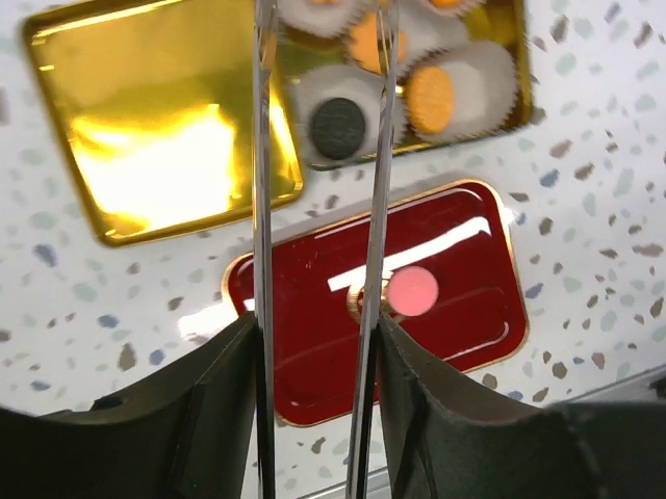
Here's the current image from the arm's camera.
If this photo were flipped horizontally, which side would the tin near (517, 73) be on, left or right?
left

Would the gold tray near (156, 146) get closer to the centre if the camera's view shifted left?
yes

